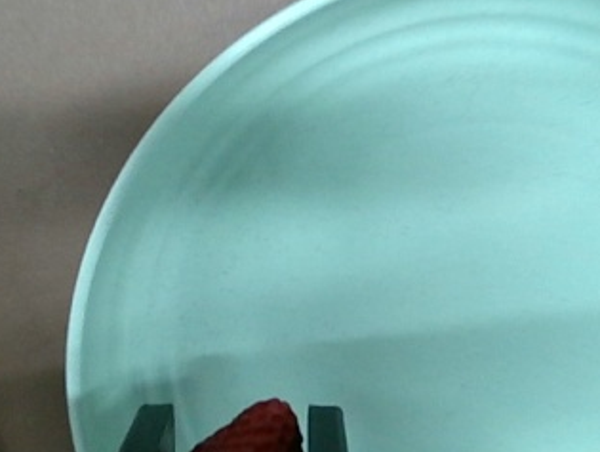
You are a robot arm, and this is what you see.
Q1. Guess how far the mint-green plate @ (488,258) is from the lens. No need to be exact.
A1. 19 centimetres

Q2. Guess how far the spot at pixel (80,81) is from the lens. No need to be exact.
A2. 18 centimetres

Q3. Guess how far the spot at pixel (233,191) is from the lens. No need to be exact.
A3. 18 centimetres

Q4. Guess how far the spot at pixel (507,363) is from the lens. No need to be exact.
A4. 19 centimetres

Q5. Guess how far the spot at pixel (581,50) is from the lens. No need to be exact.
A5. 17 centimetres

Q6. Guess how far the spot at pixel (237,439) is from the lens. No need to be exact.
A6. 15 centimetres

